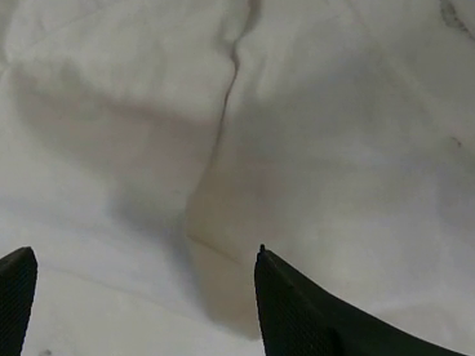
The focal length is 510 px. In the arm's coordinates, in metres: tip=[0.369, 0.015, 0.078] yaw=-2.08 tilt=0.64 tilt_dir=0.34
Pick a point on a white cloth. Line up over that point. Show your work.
White cloth: at (88, 75)
Going straight down, the gripper lands at: (230, 177)
Gap right in the picture ≈ -0.065 m
Gap up in the picture ≈ 0.034 m
Picture right, in the arm's axes = (cos(yaw), sin(yaw)) = (cos(-2.08), sin(-2.08)) = (-0.487, -0.873)
Picture up, in the arm's axes = (-sin(yaw), cos(yaw)) = (0.873, -0.487)
Move = gap right * picture right + gap up * picture up = -0.065 * (-0.487, -0.873) + 0.034 * (0.873, -0.487) = (0.061, 0.040) m
Goal = tip + move = (0.369, 0.015) + (0.061, 0.040) = (0.430, 0.055) m
Distance to move = sqrt(0.061^2 + 0.040^2) = 0.073 m
Lined up to begin with (within 0.02 m)? 0.073 >= 0.02, so no
